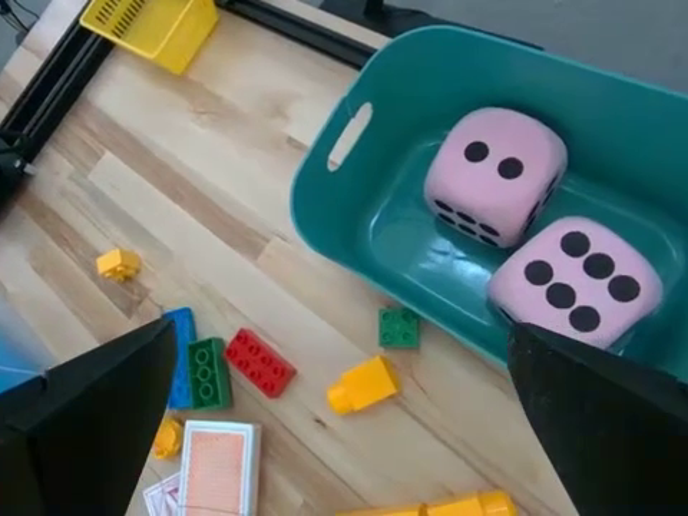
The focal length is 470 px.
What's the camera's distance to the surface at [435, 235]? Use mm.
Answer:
about 423 millimeters
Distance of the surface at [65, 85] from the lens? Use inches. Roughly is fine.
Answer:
about 23 inches
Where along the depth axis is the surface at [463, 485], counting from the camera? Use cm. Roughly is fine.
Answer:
about 37 centimeters
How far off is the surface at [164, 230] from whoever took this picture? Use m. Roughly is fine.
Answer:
about 0.51 meters
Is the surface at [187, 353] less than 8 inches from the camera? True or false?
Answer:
false
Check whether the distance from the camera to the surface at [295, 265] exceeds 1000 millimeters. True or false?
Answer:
false
